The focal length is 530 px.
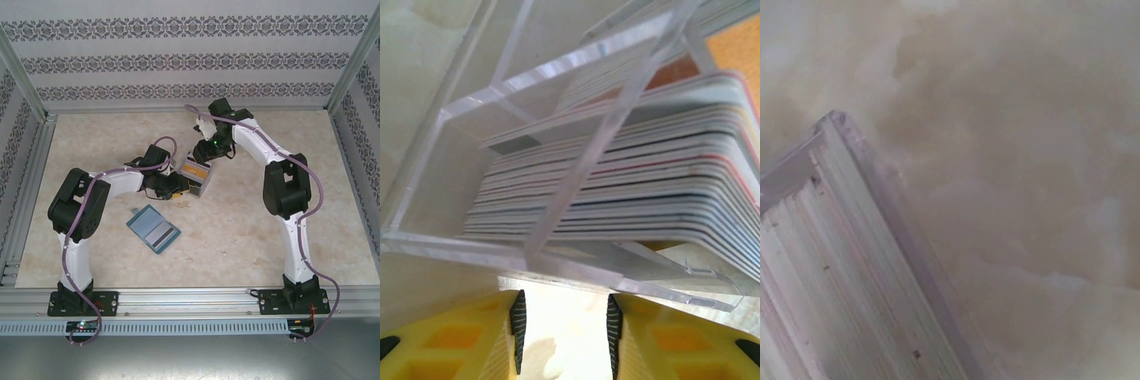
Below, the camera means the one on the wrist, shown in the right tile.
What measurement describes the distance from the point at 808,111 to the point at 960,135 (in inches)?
2.11

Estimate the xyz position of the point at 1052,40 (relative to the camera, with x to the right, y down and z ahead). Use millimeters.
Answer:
(30, -43, 154)

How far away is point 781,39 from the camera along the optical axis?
0.585ft

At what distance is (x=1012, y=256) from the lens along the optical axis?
0.160 meters

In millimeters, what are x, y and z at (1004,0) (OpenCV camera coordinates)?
(16, -56, 157)

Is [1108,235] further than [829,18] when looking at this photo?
No

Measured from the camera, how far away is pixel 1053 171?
156mm

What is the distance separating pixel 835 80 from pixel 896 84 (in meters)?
0.022

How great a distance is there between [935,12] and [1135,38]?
0.194ft

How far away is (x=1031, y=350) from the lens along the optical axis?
0.526 ft

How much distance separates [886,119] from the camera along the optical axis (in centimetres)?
16.9

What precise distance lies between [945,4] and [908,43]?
16 millimetres

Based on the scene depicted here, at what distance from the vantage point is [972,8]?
160mm

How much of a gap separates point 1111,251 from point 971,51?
0.072 metres

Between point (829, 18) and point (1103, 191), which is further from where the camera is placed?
point (829, 18)

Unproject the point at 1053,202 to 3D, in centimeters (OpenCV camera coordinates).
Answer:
(3.1, 0.4, 15.6)

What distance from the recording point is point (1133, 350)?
152mm

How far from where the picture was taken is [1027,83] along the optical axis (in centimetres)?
15.6

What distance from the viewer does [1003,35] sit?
0.158m

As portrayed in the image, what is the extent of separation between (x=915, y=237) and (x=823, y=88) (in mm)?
58
